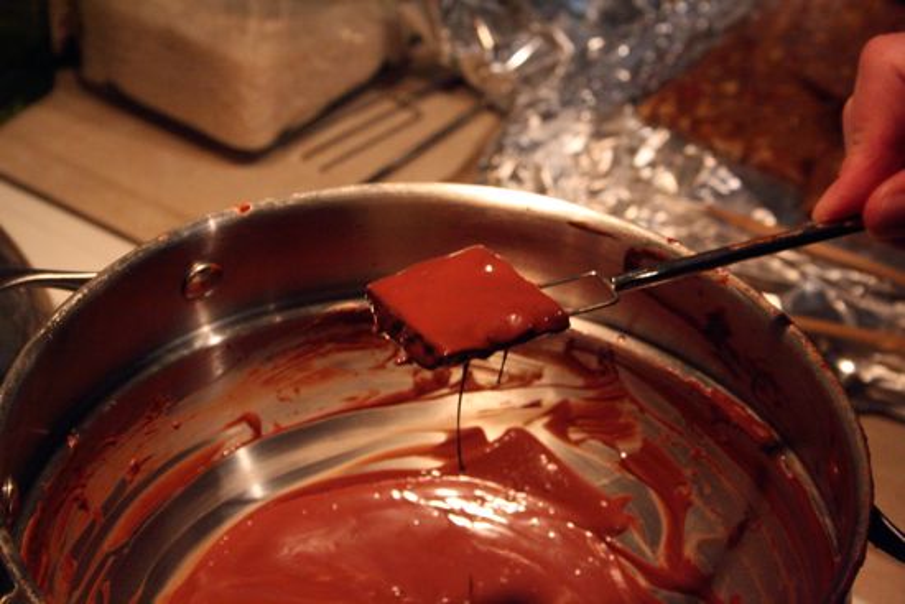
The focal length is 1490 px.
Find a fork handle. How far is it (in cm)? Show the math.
Position in the image: (734, 254)
Edge pixels: (612, 283), (863, 224)
Span in the image = sqrt((863 - 612)^2 + (283 - 224)^2) = 258 px
Physical span: about 7.4 cm
Depth = focal length * physical span / span in the image = 1490 * 7.4 / 258 = 42.7 cm
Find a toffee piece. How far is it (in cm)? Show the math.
Position in the image: (461, 308)
Edge pixels: (372, 306), (561, 308)
Span in the image = sqrt((561 - 372)^2 + (308 - 306)^2) = 189 px
Physical span: about 5.4 cm
Depth = focal length * physical span / span in the image = 1490 * 5.4 / 189 = 42.6 cm
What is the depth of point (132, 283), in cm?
43.9
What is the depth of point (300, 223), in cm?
46.9
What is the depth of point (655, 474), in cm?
50.2
